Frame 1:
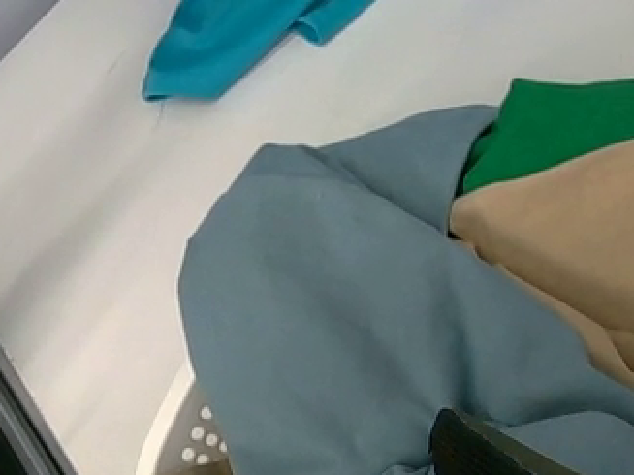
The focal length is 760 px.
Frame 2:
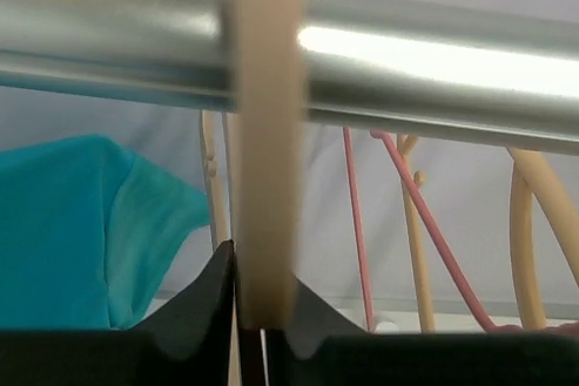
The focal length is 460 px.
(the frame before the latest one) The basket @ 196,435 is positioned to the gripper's left.
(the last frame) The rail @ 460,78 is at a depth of 0.094 m.
